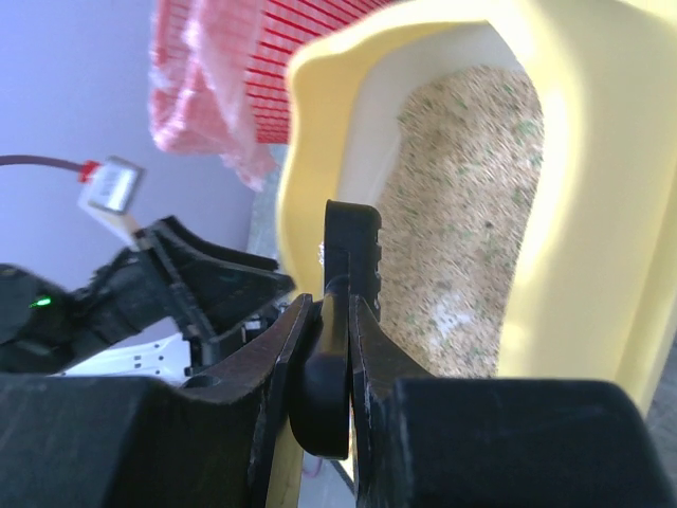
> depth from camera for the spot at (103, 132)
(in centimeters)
about 68.1 cm
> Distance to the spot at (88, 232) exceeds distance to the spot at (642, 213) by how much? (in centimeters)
about 55.0 cm
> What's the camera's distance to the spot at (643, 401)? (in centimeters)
about 18.8 cm
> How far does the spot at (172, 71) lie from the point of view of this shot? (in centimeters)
about 48.5 cm
